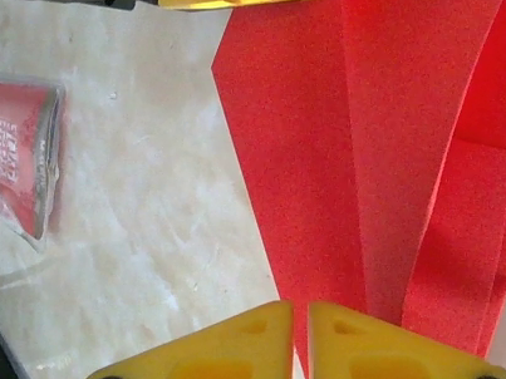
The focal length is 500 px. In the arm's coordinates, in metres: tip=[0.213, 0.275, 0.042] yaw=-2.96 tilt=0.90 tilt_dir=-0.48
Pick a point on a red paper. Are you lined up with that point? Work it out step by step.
Red paper: pixel (447, 296)
Spot straight below the gripper: (379, 300)
Error right in the picture ≈ 0.015 m
Error up in the picture ≈ 0.002 m
Picture right, in the arm's axes = (cos(yaw), sin(yaw)) = (cos(-2.96), sin(-2.96)) = (-0.984, -0.181)
Picture up, in the arm's axes = (-sin(yaw), cos(yaw)) = (0.181, -0.984)
Move = error right * picture right + error up * picture up = 0.015 * (-0.984, -0.181) + 0.002 * (0.181, -0.984) = (-0.014, -0.005) m
Goal = tip + move = (0.213, 0.275) + (-0.014, -0.005) = (0.199, 0.270) m
Distance to move = sqrt((-0.014)^2 + (-0.005)^2) = 0.015 m
Lined up (within 0.02 m)? 0.015 < 0.02, so yes
